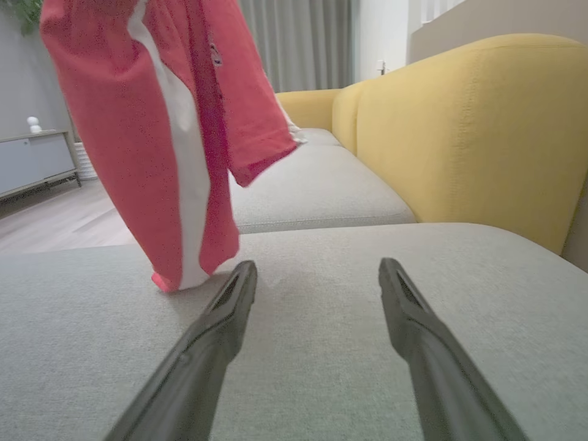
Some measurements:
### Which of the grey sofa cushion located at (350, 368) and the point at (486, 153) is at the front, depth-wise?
the grey sofa cushion located at (350, 368)

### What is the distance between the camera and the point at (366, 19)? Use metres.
around 2.634 m

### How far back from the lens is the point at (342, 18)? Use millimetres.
around 3327 mm

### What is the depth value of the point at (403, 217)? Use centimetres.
around 68.0 cm

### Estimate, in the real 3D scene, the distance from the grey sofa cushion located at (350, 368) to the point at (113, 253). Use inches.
around 16.0 in

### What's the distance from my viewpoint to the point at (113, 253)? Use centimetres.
around 46.9 cm

